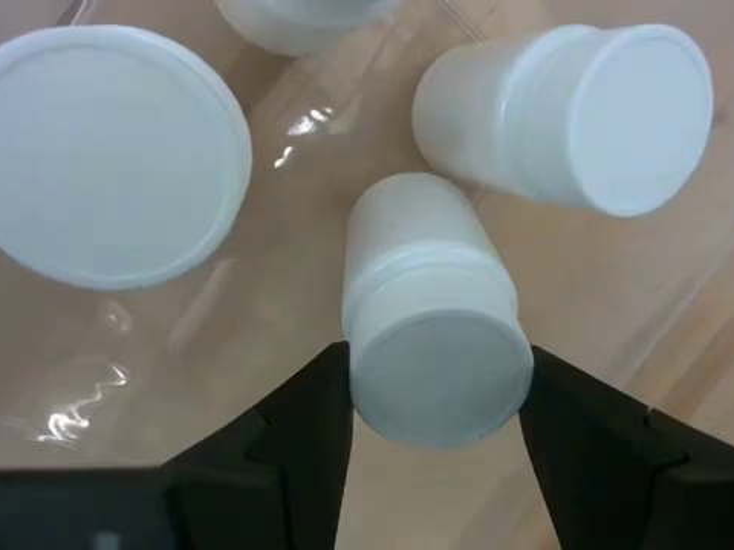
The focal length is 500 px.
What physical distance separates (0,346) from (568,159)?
6.26 inches

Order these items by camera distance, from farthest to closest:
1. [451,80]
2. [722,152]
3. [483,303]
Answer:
[722,152] → [451,80] → [483,303]

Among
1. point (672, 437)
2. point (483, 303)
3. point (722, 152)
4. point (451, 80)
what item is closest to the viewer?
point (672, 437)

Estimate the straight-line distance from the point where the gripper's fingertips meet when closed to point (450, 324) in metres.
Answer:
0.020

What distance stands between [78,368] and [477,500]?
0.171 metres

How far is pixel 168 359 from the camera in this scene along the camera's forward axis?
0.529 ft

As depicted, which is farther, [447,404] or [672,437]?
[447,404]

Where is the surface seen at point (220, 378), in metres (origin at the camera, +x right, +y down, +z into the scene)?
(-0.049, 0.035, 0.168)

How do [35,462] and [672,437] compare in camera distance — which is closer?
[672,437]

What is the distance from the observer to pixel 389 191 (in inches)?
5.80

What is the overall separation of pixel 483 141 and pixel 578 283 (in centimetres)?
10.6

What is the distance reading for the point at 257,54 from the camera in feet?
0.457

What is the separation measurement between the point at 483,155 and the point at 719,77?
134 millimetres

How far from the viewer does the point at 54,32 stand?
0.211 feet

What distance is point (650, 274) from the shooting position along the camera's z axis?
0.206m

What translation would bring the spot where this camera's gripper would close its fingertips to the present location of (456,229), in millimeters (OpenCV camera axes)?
(6, -31, 8)

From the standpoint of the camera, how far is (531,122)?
98 millimetres

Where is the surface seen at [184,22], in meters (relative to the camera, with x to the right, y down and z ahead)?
(-0.048, -0.067, 0.132)

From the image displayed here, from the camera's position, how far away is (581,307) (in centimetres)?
20.1

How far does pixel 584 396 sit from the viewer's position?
0.251ft

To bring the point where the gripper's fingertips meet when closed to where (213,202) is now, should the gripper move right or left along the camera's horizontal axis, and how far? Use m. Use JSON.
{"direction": "left", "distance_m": 0.038}

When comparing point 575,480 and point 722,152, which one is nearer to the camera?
point 575,480

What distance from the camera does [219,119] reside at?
72 millimetres

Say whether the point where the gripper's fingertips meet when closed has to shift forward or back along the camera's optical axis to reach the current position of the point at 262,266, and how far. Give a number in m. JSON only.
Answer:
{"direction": "forward", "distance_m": 0.051}

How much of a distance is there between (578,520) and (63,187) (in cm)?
9.1

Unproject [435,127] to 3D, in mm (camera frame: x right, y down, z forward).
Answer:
(20, -43, 142)

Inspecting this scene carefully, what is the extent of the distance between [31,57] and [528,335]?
18.0 centimetres
